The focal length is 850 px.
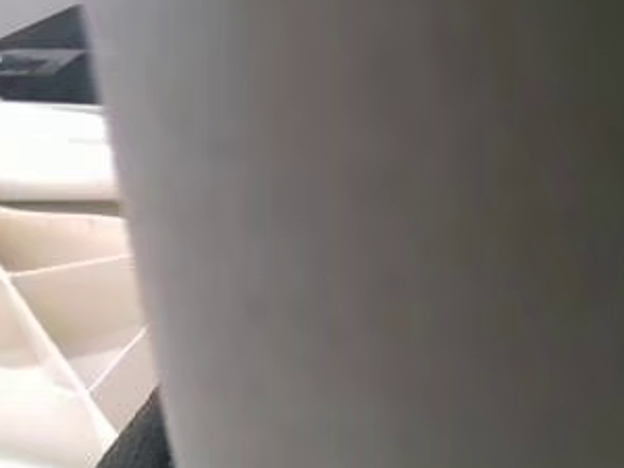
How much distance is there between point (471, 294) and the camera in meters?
0.050

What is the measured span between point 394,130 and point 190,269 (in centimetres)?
2.0

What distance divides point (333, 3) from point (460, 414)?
0.087 ft

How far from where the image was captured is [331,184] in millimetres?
51

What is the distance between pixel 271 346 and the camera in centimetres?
5.8

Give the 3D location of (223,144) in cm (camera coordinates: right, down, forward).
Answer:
(-0.6, -0.6, 5.5)

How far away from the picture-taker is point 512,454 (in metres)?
0.054

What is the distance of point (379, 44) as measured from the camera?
47 mm

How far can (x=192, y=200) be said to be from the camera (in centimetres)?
5.8

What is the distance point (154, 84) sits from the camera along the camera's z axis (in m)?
0.056

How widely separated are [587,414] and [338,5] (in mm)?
29

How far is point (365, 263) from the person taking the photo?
0.052m

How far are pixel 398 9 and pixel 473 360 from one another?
22mm

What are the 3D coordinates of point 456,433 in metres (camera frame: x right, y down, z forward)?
(0.009, 0.013, 0.054)

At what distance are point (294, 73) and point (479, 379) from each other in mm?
22

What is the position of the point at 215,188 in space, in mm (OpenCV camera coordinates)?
(-6, -3, 56)

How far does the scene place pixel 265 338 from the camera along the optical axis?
58 mm
